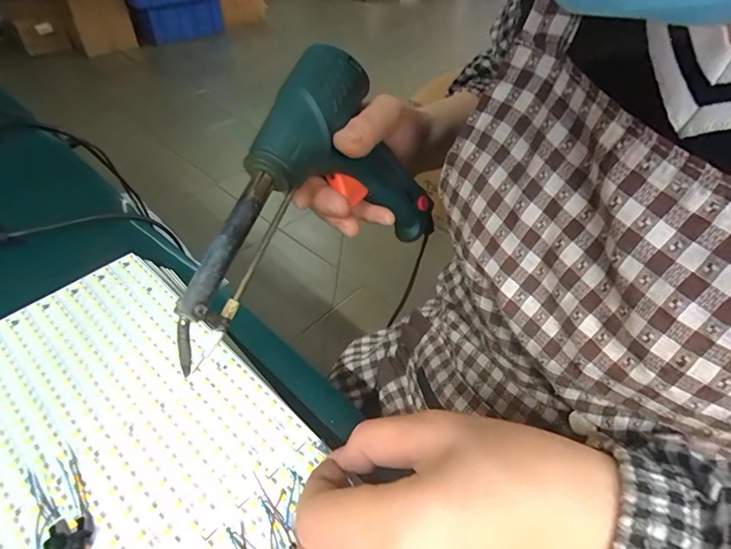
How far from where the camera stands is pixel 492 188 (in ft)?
0.698

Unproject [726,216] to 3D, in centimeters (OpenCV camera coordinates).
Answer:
(12.9, -2.1, 14.7)

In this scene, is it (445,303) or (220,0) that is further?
(220,0)

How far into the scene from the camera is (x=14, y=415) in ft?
0.725

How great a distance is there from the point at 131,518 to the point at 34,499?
0.049m

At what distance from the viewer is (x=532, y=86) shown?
0.203 m

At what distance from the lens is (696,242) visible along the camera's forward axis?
153mm

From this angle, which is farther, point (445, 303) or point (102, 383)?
point (445, 303)

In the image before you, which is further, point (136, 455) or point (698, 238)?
point (136, 455)

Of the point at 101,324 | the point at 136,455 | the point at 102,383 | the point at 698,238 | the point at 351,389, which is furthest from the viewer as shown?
the point at 351,389

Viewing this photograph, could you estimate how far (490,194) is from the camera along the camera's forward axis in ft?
0.701

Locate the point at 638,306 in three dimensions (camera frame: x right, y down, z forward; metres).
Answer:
(0.110, 0.013, 0.165)

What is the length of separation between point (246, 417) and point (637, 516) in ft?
0.592

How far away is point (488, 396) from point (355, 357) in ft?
0.488

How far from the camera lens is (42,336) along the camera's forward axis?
256 millimetres

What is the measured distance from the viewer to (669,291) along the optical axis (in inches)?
6.18

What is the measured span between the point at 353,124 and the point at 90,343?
8.23 inches

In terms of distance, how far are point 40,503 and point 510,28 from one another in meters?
0.429

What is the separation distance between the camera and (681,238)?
15.7 cm

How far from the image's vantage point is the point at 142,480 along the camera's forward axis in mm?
203

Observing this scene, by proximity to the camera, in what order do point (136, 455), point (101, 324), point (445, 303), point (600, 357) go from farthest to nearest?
1. point (445, 303)
2. point (101, 324)
3. point (136, 455)
4. point (600, 357)

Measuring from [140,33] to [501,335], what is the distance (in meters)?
2.241

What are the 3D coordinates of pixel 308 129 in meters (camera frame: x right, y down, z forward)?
(-0.031, -0.078, 0.220)
